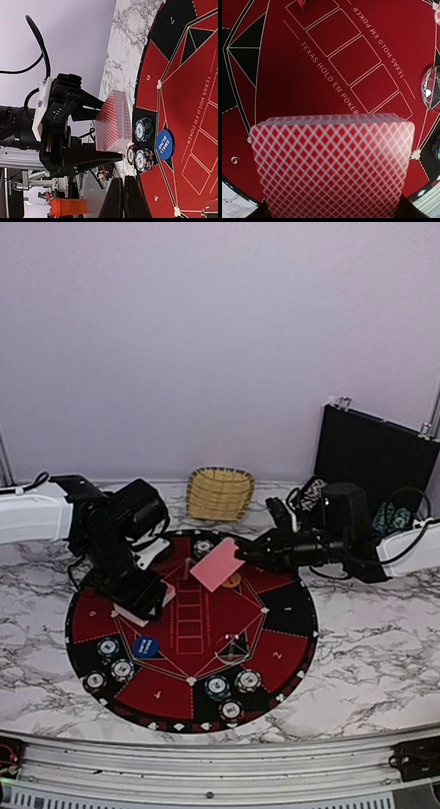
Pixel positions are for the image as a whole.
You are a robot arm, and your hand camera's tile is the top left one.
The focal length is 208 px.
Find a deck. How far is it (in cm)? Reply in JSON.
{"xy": [114, 121], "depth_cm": 22.5}
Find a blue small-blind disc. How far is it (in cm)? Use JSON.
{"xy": [164, 144], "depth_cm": 30.7}
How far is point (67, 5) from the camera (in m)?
0.65
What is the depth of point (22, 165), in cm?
77.5
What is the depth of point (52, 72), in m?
0.72
